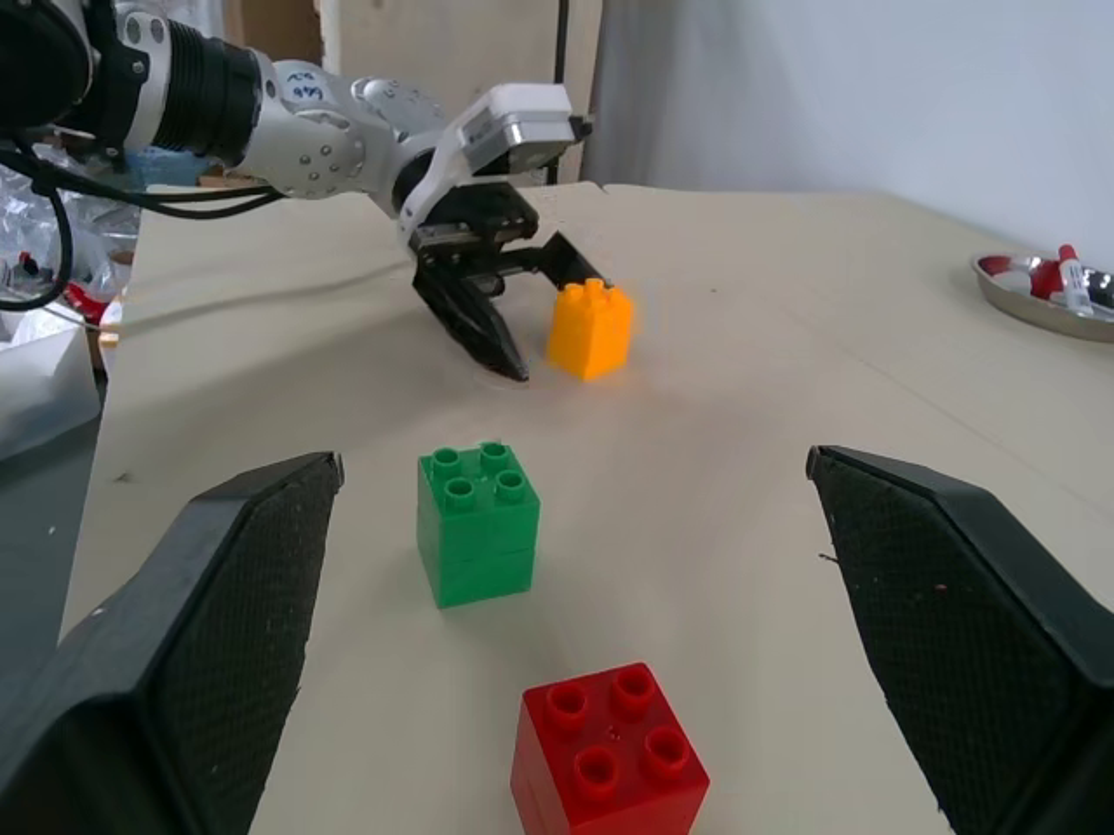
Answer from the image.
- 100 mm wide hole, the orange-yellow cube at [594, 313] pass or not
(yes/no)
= yes
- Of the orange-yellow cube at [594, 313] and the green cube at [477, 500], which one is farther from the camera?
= orange-yellow cube
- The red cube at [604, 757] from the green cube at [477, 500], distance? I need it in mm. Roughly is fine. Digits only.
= 90
